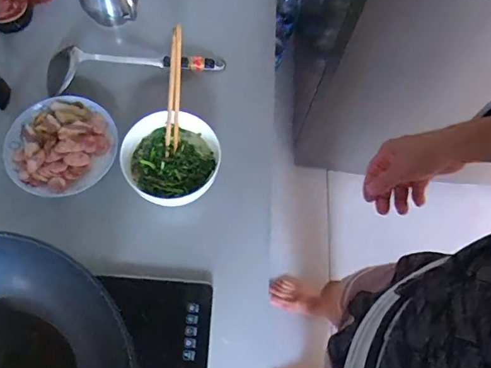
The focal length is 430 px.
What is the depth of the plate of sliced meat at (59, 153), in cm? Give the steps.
Endpoints: (2, 147), (117, 147)
Physical size ≈ 18.5 cm
Apparent size = 117 - 2 = 115 px
Depth = focal length · physical size / apparent size = 430 · 18.5 / 115 = 69.2 cm
